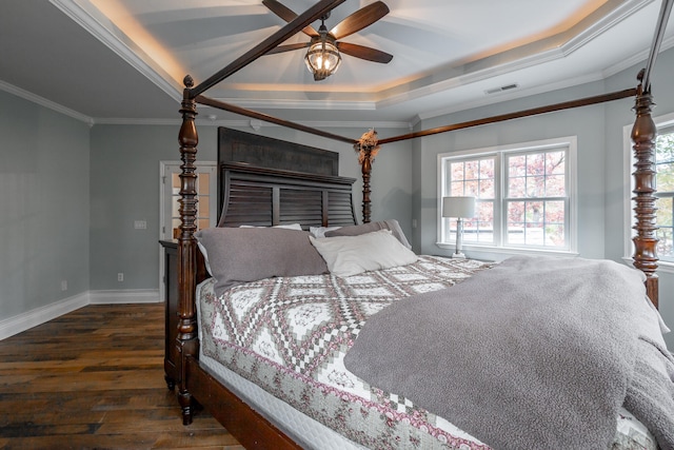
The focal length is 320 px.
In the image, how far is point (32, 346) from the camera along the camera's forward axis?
291 centimetres

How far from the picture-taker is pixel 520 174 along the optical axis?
381cm

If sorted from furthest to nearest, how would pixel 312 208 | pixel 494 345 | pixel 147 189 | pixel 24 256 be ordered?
pixel 147 189 → pixel 24 256 → pixel 312 208 → pixel 494 345

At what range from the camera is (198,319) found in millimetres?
1818

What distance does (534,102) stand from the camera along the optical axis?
3.60m

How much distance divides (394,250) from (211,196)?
3.11m

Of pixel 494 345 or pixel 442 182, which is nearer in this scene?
pixel 494 345

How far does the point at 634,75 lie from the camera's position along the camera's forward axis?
287 cm

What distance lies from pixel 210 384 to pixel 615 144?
13.0 feet

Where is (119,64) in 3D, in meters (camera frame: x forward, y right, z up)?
(2.83, -1.93, 1.42)

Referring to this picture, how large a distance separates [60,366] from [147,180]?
2647mm

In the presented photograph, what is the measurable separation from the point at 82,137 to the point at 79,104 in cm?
58

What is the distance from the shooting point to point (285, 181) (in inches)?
106

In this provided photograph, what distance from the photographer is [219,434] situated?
173cm

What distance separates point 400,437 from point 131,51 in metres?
3.38

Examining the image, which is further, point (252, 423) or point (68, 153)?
point (68, 153)

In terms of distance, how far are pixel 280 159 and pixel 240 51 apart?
131cm

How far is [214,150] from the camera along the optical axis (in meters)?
4.52

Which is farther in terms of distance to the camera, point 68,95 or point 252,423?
point 68,95

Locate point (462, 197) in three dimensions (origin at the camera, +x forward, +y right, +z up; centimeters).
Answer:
(370, 146, 32)

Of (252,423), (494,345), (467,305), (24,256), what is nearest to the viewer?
(494,345)

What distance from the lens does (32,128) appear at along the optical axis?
3.52 metres

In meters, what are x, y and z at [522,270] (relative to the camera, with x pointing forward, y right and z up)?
(1.74, 1.02, -0.25)
